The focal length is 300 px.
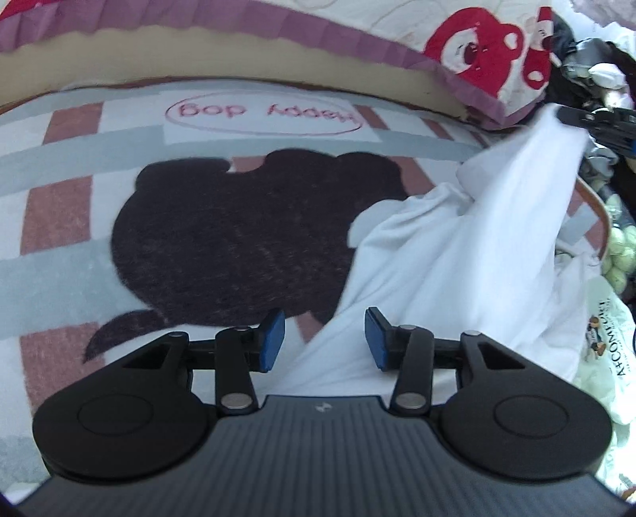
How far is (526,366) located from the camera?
6.7cm

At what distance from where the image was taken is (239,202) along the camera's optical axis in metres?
0.251

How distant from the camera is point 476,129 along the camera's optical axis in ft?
2.305

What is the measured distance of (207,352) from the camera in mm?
87

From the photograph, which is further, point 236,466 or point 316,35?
point 316,35

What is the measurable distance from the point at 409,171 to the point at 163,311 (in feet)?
1.133

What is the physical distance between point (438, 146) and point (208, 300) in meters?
0.472

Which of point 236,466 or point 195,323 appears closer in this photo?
point 236,466

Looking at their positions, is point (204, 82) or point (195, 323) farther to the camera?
point (204, 82)

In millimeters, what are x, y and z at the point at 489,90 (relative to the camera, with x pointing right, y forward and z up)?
(341, 477, 311)

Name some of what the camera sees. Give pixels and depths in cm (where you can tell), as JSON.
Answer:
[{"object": "rug", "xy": [66, 246], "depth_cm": 16.3}, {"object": "white garment", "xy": [457, 253]}]

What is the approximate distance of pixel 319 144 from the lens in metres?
0.347

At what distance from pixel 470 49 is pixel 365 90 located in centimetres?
23.5

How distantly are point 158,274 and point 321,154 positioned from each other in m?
0.225

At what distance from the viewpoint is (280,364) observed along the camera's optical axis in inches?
7.11

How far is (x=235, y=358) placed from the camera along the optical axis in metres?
0.078

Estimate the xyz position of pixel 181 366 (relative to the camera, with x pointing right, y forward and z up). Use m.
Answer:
(-0.040, 0.074, -0.035)

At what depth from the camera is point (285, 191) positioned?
10.96 inches
